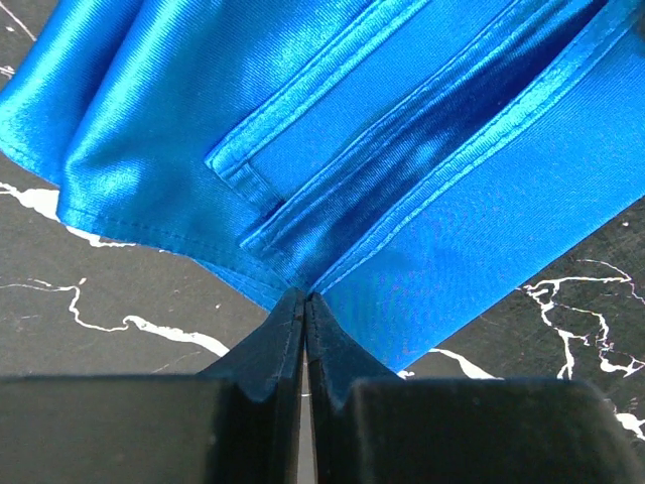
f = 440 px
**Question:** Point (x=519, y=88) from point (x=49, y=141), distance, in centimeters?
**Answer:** 12.9

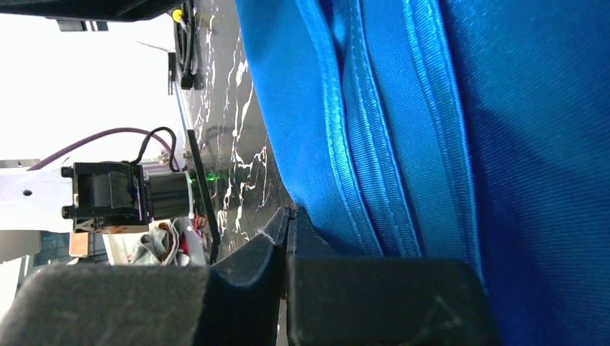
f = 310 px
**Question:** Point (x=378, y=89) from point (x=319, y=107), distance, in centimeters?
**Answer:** 3.1

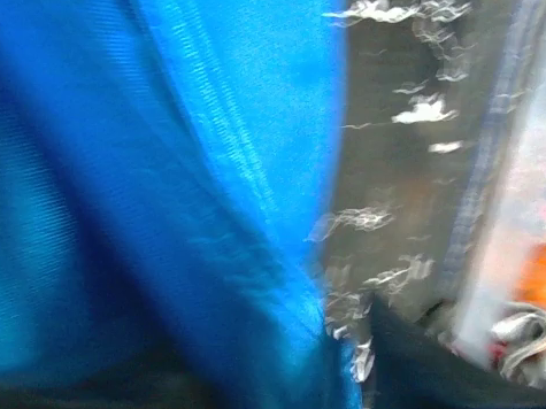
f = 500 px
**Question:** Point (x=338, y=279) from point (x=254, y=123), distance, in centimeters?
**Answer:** 10.5

